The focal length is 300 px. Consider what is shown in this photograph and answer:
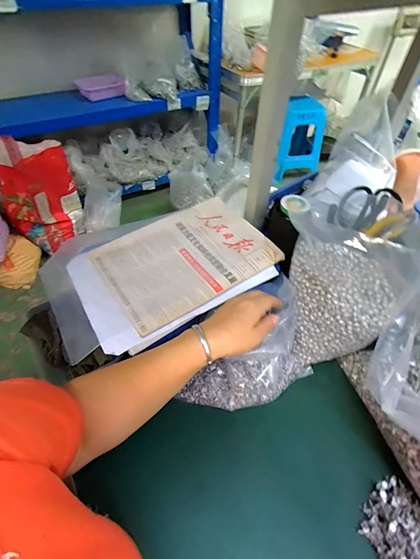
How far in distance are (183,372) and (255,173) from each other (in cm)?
34.3

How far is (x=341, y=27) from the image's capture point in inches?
71.98

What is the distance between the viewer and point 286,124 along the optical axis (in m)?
1.828

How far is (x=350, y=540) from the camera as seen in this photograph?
34.5 centimetres

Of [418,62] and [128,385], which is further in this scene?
[418,62]

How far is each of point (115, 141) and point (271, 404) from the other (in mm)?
1791

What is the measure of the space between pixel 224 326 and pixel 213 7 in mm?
1698

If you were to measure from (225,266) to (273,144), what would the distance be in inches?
8.03

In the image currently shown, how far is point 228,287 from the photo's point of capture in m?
0.458

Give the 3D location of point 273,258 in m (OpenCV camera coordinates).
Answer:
(0.107, -0.035, 0.496)

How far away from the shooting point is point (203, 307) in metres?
0.439

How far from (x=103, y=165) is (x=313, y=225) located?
1685mm

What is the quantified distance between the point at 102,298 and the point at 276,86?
38.3cm

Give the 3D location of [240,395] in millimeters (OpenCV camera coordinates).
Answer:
(43, 164, 418)

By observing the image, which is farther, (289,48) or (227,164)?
(227,164)

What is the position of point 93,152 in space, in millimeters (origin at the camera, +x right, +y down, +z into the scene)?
(-726, -796, 1848)

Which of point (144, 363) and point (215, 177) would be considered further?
point (215, 177)

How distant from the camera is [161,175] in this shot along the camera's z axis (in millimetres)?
2010

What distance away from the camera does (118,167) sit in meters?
1.878

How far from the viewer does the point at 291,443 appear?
41.4 centimetres

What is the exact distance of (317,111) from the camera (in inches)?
73.08

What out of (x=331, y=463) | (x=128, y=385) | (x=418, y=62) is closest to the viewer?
(x=128, y=385)

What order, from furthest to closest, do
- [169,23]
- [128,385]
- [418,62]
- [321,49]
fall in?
1. [321,49]
2. [169,23]
3. [418,62]
4. [128,385]
